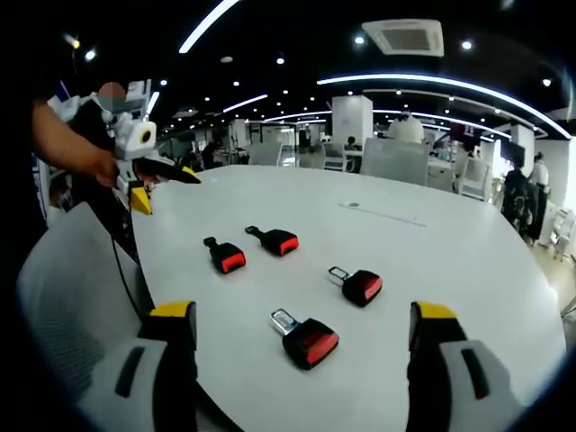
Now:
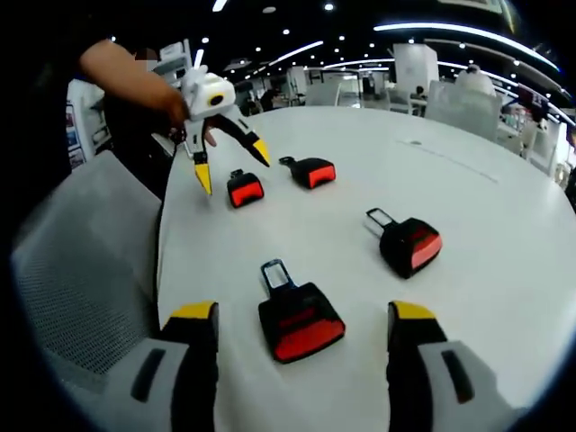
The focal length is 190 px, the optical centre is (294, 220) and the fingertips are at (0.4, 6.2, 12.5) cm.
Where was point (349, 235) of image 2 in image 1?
[318, 287]
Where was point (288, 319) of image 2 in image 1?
[308, 339]
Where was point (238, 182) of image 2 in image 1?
[220, 251]
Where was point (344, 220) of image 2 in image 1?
[312, 277]
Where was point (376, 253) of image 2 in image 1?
[340, 295]
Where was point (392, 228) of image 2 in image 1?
[348, 278]
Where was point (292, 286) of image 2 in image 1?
[297, 323]
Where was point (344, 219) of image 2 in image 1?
[312, 276]
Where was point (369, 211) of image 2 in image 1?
[330, 269]
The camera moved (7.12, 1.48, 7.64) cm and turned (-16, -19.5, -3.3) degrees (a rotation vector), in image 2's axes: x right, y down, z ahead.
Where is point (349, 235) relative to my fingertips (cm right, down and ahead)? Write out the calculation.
Same point in image 1: (318, 287)
Lens distortion: small
With the camera's turn undone = (318, 287) rotated by (16, 19.5, 3.3) degrees = (383, 238)
Shift in x = 383 − 349 = 34 px
Pixels from centre = 383 − 294 = 89 px
Depth = (focal length × move right − pixels from centre × move ahead) / shift = (190 × 7.12 − 89 × 7.64) / 34 = (1352.8 − 679.96) / 34 = 672.84 / 34 = 19.8 cm
Right of the camera ≈ 5.9 cm
Down from the camera ≈ 1.6 cm
From the fingertips = (right, down, depth) − fingertips = (5.9, 1.6, 19.8) − (0.4, 6.2, 12.5) = (5.5, -4.6, 7.3) cm
Between the fingers? no
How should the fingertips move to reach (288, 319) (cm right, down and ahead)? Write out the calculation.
Same point in image 1: (308, 339)
Lens distortion: significant, but it mostly cancels in the depth
With the camera's turn undone = (308, 339) rotated by (16, 19.5, 3.3) degrees = (366, 283)
Shift in x = 366 − 288 = 78 px
Pixels from centre = 366 − 294 = 72 px
Depth = (focal length × move right − pixels from centre × move ahead) / shift = (190 × 7.12 − 72 × 7.64) / 78 = (1352.8 − 550.08) / 78 = 802.72 / 78 = 10.3 cm
Right of the camera ≈ -0.4 cm
Down from the camera ≈ 6.0 cm
From the fingertips = (right, down, depth) − fingertips = (-0.4, 6.0, 10.3) − (0.4, 6.2, 12.5) = (-0.8, -0.2, -2.2) cm
Between the fingers? yes
